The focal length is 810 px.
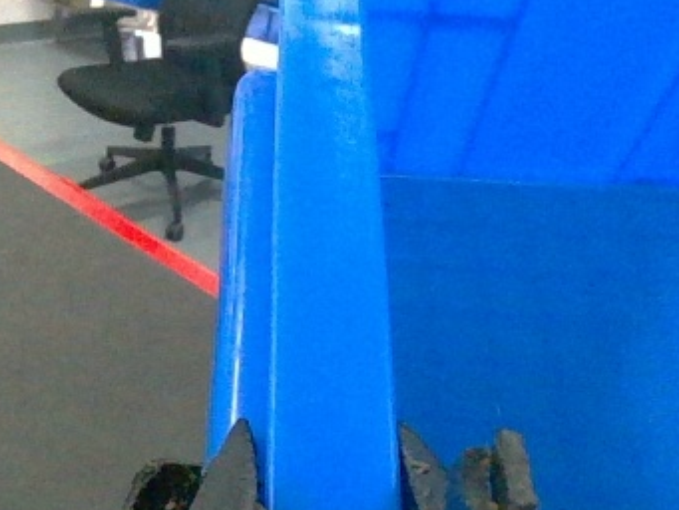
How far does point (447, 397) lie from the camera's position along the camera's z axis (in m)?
0.271

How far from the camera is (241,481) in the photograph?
0.278 feet

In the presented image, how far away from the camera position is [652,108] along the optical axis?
0.300 m

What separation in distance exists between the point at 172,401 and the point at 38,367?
0.106 metres

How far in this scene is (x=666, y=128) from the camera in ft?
1.009

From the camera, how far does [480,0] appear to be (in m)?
0.256

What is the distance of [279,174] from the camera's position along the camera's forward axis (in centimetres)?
11.3

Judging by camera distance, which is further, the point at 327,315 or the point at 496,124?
the point at 496,124

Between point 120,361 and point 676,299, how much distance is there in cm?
40.7

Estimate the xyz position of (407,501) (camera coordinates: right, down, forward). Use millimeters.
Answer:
(7, 27, 89)

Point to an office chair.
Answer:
(180, 40)

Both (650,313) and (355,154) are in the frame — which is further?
(650,313)

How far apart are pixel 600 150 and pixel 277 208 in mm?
233

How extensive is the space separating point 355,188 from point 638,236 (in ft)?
0.740

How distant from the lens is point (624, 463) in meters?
0.267

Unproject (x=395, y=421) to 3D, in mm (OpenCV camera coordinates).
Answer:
(6, 19, 91)

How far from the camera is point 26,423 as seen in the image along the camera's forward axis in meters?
0.511
